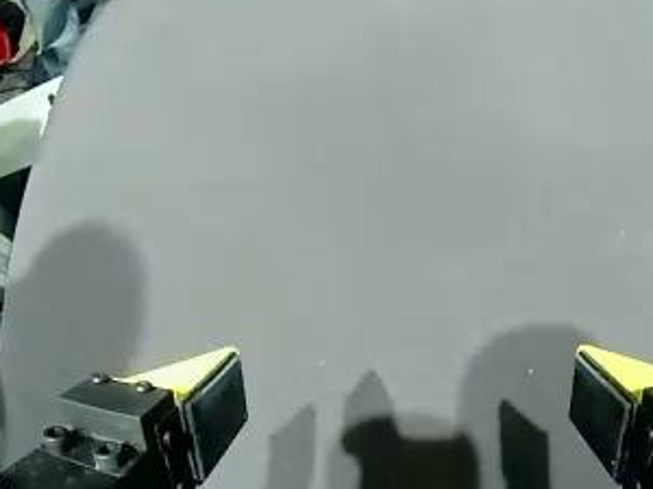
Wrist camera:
Q: Between the surface at (451, 14) and the surface at (408, 481), what's closest to the camera?
A: The surface at (408, 481) is the nearer one.
Q: Identify whichever of the surface at (347, 11) and the surface at (590, 142) lies farther from the camera.
A: The surface at (347, 11).
Q: What's the depth to the surface at (310, 337)?
A: I'd say 229 mm.
Q: Which has the lower depth value, the surface at (347, 231) or the surface at (11, 218)?
A: Should be the surface at (347, 231).
Q: Straight-line distance, the surface at (11, 218) to the surface at (347, 231)?
A: They're about 673 mm apart.
Q: need distance the surface at (408, 481) to the surface at (347, 11)
A: The distance is about 312 mm.
